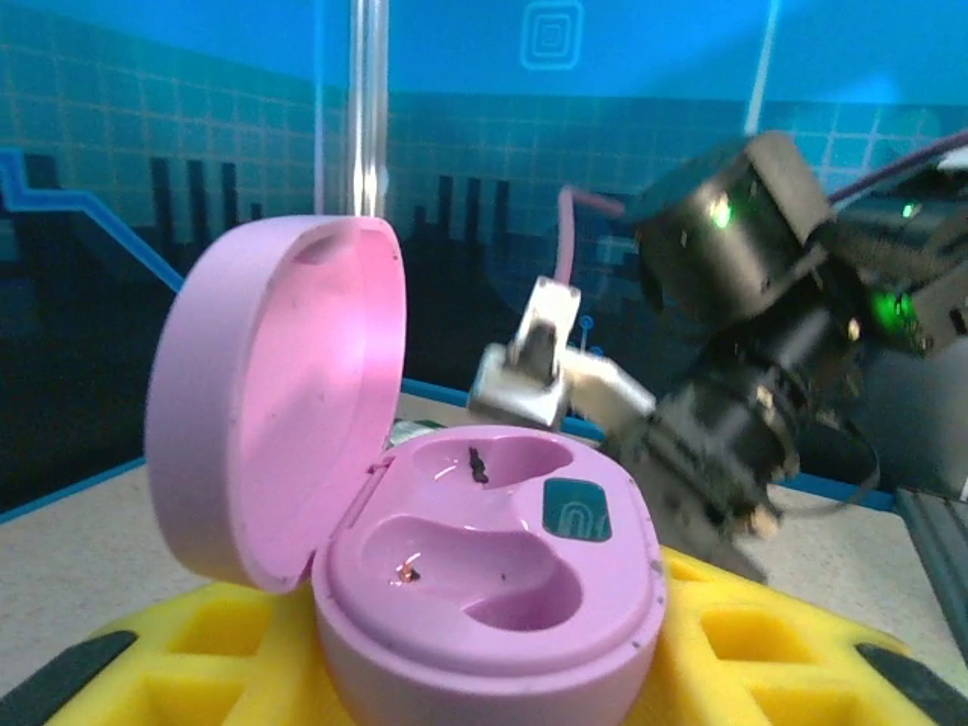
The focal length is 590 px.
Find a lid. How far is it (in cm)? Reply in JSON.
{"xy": [277, 377], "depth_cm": 7.0}
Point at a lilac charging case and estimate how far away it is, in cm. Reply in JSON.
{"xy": [495, 601], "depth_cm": 6.3}
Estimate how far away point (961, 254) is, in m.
0.229
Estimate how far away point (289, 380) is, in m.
0.073
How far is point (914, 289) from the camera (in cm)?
22.5
